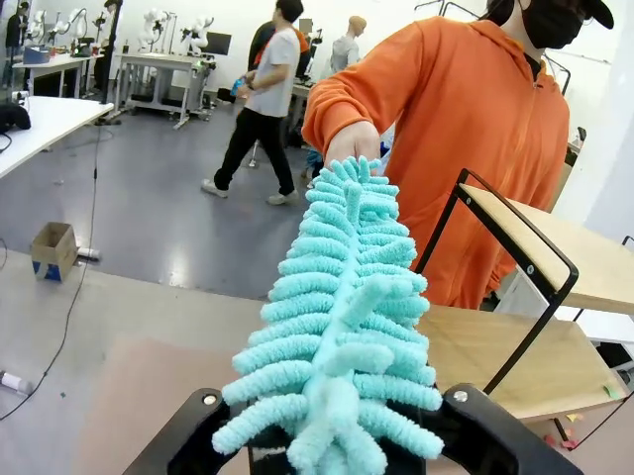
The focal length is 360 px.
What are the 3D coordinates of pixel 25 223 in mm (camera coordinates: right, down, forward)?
(-1923, -129, 1796)

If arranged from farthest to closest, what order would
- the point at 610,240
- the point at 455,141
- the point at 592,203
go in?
1. the point at 592,203
2. the point at 455,141
3. the point at 610,240

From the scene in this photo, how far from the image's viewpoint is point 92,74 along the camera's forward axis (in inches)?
161.08

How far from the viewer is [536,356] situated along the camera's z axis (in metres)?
0.44

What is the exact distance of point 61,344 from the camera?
125.4 cm

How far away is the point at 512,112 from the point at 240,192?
252.4 centimetres

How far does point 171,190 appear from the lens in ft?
8.65

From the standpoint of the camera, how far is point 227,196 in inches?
109.74

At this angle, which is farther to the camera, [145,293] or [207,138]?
[207,138]

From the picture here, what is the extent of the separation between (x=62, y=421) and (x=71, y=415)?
4.8 cm

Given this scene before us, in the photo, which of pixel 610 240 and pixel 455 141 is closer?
pixel 610 240

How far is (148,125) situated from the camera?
3745 mm

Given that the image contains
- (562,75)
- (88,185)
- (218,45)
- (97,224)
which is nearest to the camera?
(97,224)

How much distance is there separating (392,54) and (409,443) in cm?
62.6

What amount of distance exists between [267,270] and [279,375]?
206.2 centimetres

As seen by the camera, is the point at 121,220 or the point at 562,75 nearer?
the point at 121,220

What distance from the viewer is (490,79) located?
22.04 inches

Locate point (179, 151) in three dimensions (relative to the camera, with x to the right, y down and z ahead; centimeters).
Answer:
(-137.5, -90.5, 331.7)

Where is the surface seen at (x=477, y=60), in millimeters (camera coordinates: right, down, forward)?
(293, -334, 556)

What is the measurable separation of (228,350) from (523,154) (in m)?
1.41

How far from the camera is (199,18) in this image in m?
3.59

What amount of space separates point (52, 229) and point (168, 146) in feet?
6.62

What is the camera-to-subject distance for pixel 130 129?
11.614 feet
